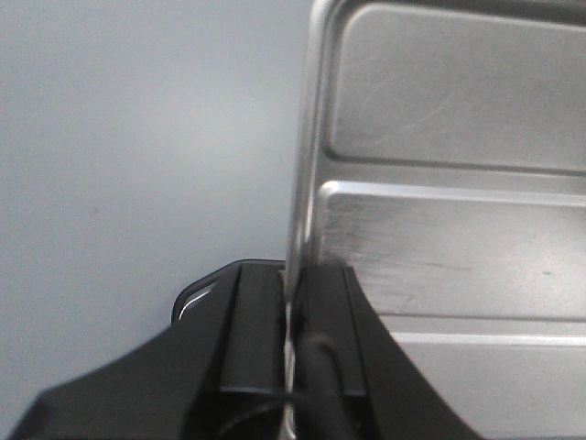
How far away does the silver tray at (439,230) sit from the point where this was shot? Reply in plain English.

That's 0.131 m.

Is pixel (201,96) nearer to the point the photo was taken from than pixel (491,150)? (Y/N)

N

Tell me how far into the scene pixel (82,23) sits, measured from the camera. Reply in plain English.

Looks like 0.966 m.

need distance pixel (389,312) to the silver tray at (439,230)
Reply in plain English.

Estimated: 0.030 m.

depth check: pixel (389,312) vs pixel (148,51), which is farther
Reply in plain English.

It would be pixel (148,51).

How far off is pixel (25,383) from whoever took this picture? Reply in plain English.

Estimated at 0.967 m.

